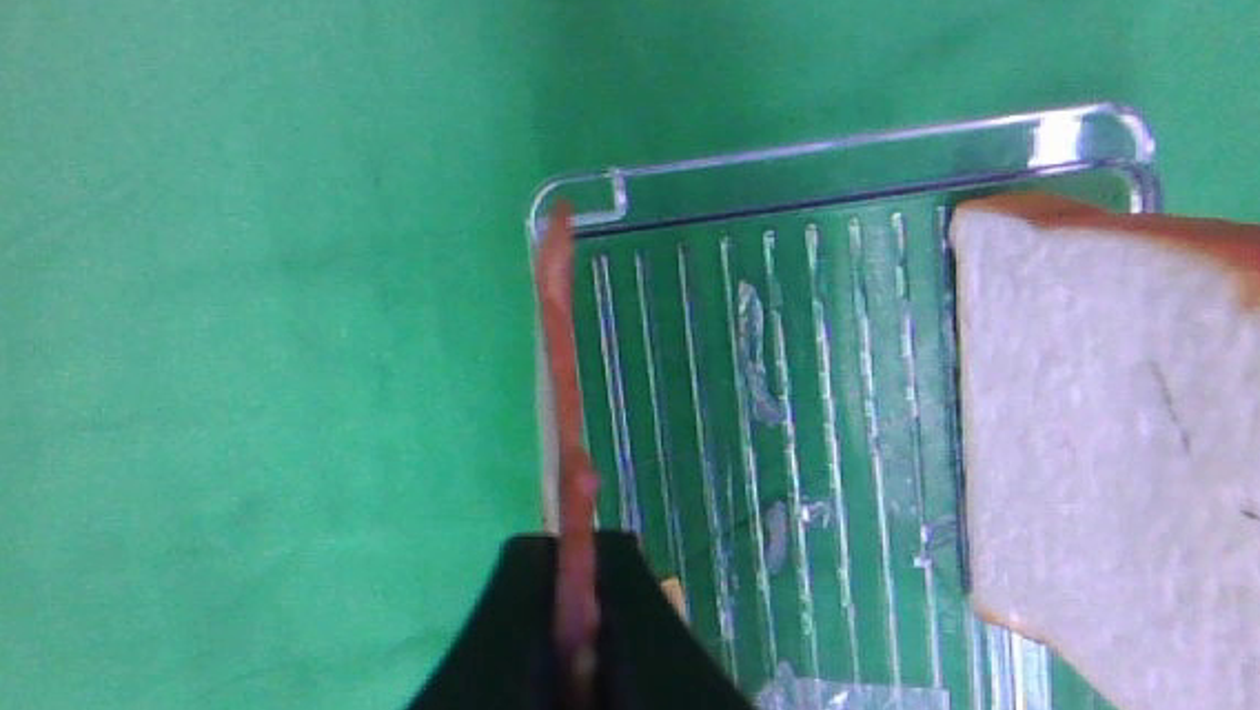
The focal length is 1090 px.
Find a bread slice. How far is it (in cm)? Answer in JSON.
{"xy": [1114, 329], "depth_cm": 21.4}
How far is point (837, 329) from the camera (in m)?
0.28
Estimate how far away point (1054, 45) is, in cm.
27.3
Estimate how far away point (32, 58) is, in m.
0.26
